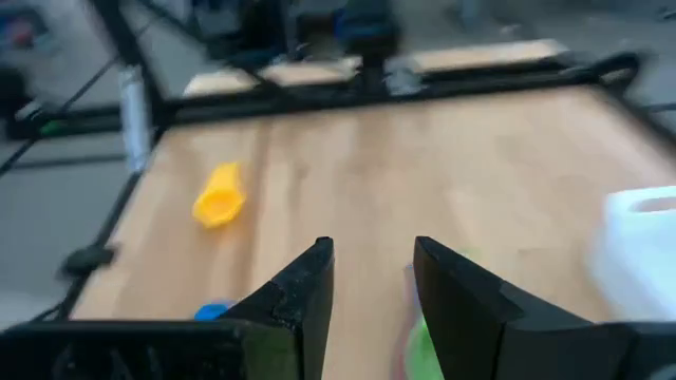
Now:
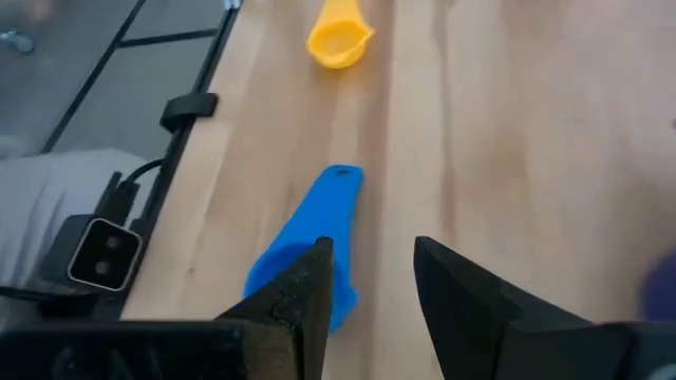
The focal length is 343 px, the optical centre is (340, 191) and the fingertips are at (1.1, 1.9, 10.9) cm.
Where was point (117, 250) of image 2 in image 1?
out of view
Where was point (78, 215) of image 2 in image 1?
out of view
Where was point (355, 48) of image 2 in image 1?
[233, 208]
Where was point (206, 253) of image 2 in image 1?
out of view
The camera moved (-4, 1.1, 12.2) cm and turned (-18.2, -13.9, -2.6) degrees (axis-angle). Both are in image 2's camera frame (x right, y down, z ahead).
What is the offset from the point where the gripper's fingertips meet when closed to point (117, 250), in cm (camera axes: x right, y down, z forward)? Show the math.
Same point in image 1: out of view, so can't triangulate
Depth by eye ≈ 25.2 cm
Right of the camera = (x - centre x) * depth / focal length = (117 - 340) * 25.2 / 343 = -16.4 cm
Down from the camera = (y - centre y) * depth / focal length = (250 - 191) * 25.2 / 343 = 4.3 cm
Offset = (right, down, depth) - fingertips = (-16.4, 4.3, 25.2) - (1.1, 1.9, 10.9) = (-17.5, 2.4, 14.3) cm
Between the fingers? no
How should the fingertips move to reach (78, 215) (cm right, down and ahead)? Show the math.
Same point in image 1: out of view, so can't triangulate
Depth by eye ≈ 24.6 cm
Right of the camera ≈ -19.0 cm
Down from the camera ≈ 1.8 cm
Offset = (right, down, depth) - fingertips = (-19.0, 1.8, 24.6) - (1.1, 1.9, 10.9) = (-20.1, -0.1, 13.7) cm
Between the fingers? no
